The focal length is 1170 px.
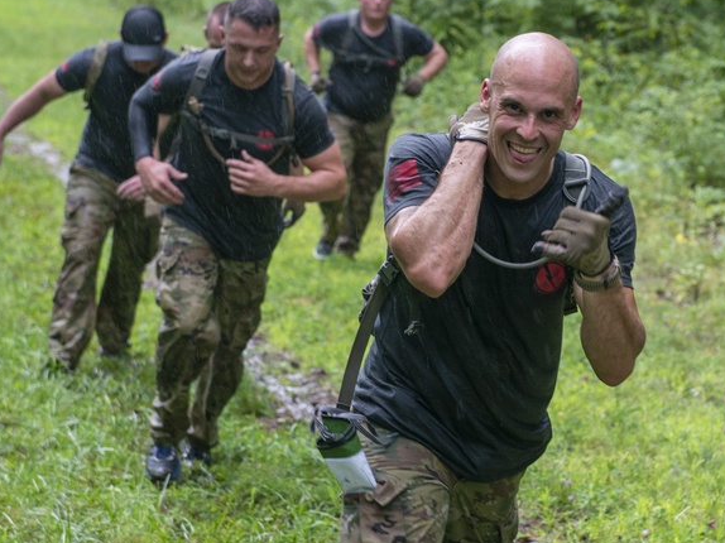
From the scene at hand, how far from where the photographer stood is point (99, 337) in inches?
302

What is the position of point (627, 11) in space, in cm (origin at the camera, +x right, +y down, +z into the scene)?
(350, -342, 1577)

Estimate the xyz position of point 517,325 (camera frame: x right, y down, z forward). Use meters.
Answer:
(0.46, 0.16, 3.46)

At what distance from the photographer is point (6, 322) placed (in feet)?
26.5

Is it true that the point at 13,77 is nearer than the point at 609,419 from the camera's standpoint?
No

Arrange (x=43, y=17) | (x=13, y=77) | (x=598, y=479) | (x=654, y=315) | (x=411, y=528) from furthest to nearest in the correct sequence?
(x=43, y=17)
(x=13, y=77)
(x=654, y=315)
(x=598, y=479)
(x=411, y=528)

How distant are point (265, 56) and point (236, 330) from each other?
4.61 feet

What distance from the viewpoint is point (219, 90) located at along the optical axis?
5882 millimetres

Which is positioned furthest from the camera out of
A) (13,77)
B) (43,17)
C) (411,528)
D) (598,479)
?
(43,17)

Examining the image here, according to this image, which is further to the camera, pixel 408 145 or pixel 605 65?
pixel 605 65

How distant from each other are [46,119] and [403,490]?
14205 millimetres

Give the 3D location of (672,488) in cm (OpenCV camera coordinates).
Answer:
(161, 112, 604)

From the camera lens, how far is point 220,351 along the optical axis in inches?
241

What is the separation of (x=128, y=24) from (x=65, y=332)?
1934 mm

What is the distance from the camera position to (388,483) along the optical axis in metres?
3.36

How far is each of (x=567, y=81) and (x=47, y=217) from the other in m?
8.73

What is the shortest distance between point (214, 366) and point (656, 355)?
11.0 ft

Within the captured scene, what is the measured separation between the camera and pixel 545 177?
11.2ft

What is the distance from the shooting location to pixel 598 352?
3306 millimetres

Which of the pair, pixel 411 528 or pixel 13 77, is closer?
pixel 411 528

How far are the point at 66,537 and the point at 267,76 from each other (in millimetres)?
2403

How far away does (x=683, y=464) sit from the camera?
6.30 metres

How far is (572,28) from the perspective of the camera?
672 inches
